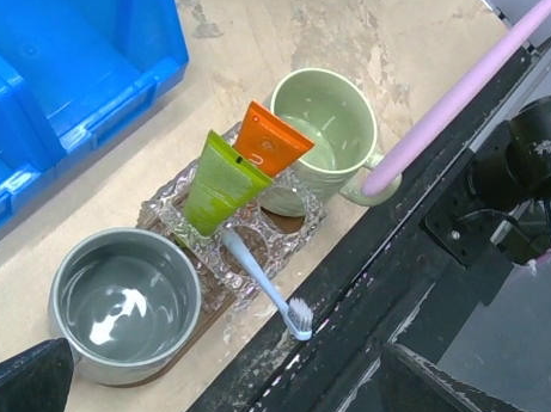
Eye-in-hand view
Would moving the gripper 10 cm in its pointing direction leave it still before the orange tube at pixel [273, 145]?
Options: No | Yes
Yes
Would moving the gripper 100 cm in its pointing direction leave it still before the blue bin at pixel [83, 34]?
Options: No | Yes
No
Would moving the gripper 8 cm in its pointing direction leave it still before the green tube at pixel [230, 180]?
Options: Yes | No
Yes
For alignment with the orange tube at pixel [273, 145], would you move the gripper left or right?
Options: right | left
right
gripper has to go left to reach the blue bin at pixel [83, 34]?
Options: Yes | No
Yes
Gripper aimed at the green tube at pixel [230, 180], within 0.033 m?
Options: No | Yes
No
